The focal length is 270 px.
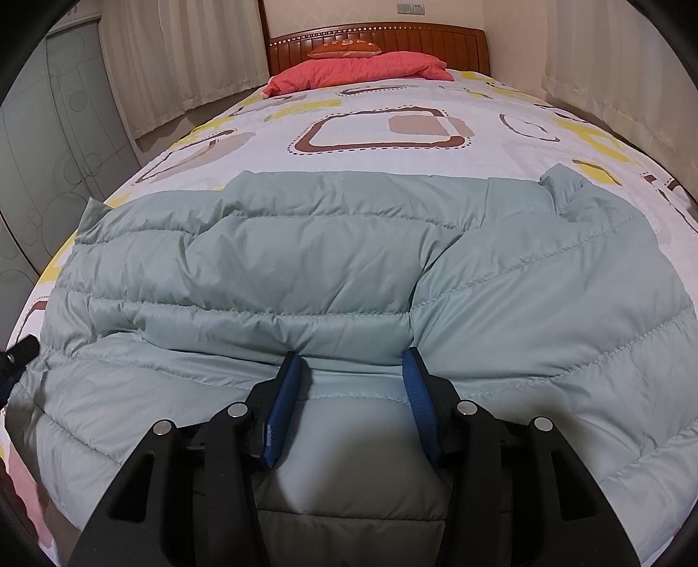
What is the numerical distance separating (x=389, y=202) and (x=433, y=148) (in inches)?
8.75

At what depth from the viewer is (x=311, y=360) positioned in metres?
0.116

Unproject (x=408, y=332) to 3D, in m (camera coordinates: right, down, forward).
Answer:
(0.023, 0.016, 0.113)

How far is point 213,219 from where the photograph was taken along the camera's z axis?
12.0cm

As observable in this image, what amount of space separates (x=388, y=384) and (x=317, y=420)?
0.112 feet

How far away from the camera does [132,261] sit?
11.6 centimetres

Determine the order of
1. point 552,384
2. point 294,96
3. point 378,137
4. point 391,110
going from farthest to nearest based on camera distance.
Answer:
point 294,96 > point 391,110 > point 378,137 > point 552,384

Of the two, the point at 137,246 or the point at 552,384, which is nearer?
the point at 552,384

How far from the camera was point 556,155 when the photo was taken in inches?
10.81

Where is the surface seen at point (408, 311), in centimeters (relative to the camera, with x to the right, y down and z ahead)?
(2.4, 0.7, 11.6)

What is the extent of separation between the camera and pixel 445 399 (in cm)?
7.9

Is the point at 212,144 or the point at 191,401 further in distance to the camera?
the point at 212,144

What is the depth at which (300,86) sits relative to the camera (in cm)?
93.6

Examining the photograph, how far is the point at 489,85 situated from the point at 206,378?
1.425 m

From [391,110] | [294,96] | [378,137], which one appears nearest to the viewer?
[378,137]

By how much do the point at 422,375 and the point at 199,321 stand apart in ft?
0.323

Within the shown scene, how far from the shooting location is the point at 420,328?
0.112 metres

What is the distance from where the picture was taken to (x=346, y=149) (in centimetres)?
29.8

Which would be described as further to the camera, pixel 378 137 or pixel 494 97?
pixel 494 97

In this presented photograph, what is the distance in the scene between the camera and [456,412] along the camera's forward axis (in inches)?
2.75

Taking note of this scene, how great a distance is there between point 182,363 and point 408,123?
1.422ft

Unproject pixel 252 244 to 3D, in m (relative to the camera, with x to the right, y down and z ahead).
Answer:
(-0.045, -0.022, 0.112)

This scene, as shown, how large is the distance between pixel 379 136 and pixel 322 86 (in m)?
0.967
